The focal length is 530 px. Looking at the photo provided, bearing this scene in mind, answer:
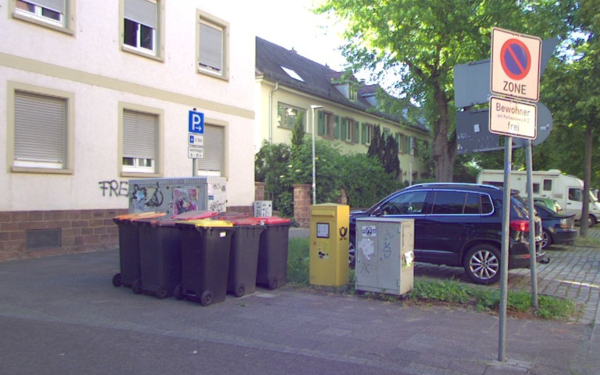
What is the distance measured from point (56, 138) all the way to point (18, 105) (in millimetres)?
1071

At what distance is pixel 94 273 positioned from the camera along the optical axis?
892cm

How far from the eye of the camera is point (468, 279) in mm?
9041

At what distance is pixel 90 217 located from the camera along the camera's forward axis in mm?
12222

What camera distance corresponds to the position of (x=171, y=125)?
47.5 feet

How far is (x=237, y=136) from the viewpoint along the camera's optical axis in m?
16.9

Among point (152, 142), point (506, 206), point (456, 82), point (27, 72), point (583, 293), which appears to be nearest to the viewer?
point (456, 82)

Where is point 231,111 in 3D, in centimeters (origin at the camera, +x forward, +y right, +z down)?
(1662, -215, -231)

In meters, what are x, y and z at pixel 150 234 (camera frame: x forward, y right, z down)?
(7.25, -2.05, 0.62)

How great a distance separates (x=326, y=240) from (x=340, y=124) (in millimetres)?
23990

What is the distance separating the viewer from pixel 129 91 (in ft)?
43.5

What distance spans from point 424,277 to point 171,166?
8.52 meters

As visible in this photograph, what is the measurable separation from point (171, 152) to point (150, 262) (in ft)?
24.9

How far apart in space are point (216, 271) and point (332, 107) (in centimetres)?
2453

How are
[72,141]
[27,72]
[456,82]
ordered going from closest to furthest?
[456,82] < [27,72] < [72,141]

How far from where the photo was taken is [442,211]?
926cm

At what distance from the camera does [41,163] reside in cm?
1150

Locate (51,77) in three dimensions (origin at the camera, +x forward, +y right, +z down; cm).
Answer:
(1146, -537, -229)

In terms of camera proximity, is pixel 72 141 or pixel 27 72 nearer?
pixel 27 72

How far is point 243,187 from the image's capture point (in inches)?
673

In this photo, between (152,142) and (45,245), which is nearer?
(45,245)

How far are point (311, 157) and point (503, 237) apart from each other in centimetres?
1282

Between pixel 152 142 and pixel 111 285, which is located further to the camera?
pixel 152 142
